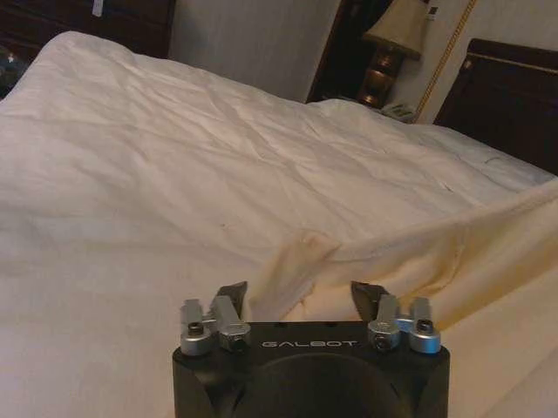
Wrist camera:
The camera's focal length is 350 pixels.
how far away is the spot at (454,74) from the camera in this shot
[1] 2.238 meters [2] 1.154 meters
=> 1
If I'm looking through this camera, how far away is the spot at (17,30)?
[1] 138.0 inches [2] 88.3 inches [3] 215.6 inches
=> 2
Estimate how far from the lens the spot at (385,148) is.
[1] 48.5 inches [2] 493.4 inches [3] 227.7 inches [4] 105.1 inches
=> 1
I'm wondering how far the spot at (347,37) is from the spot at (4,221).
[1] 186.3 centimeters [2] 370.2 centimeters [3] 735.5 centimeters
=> 2
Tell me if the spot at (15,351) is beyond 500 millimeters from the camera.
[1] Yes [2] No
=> 2
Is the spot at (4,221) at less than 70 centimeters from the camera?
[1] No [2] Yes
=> 2
